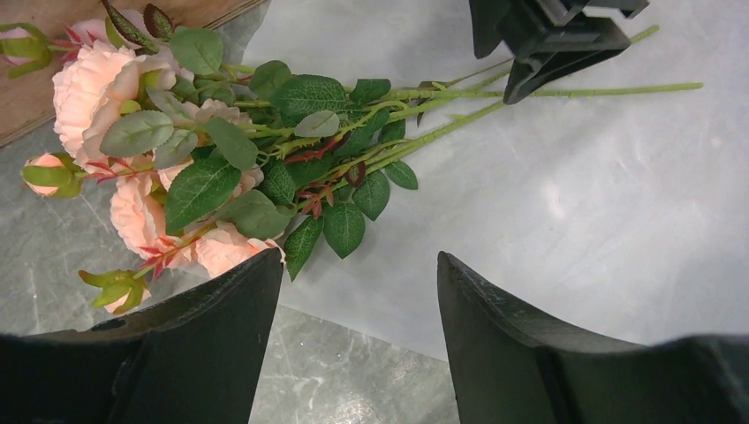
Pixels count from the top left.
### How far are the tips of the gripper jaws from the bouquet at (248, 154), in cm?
~12.1 cm

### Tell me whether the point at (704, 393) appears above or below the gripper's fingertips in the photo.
below

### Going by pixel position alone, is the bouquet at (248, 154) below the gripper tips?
no

